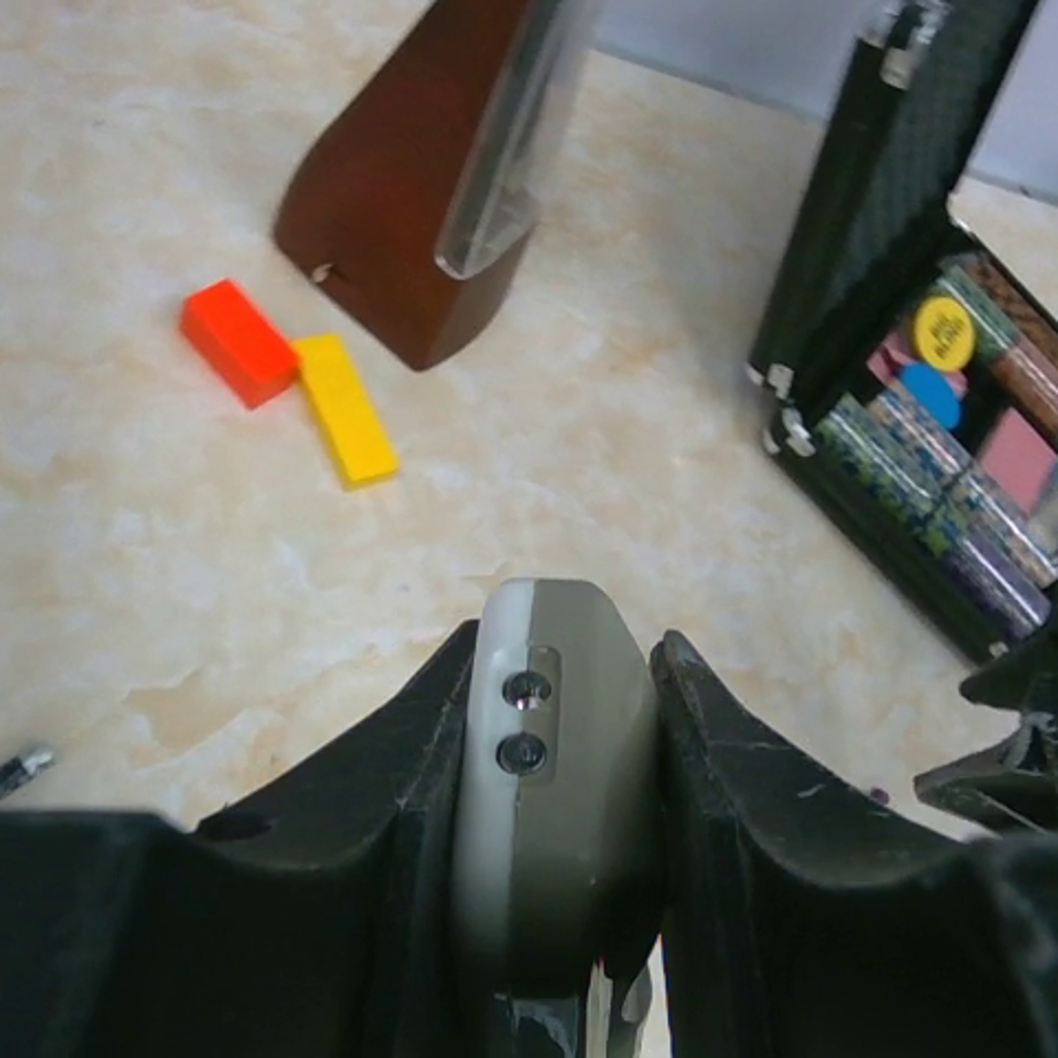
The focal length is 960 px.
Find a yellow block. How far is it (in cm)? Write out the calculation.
Pixel: (329, 375)
Opposite edges: (308, 337), (375, 478)
Apparent size = sqrt((375 - 308)^2 + (478 - 337)^2) = 156 px
Physical size ≈ 7.5 cm
Depth = focal length * physical size / apparent size = 960 * 7.5 / 156 = 46.2 cm
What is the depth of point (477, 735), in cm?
10.0
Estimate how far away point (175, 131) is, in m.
0.48
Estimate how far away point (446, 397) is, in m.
0.48
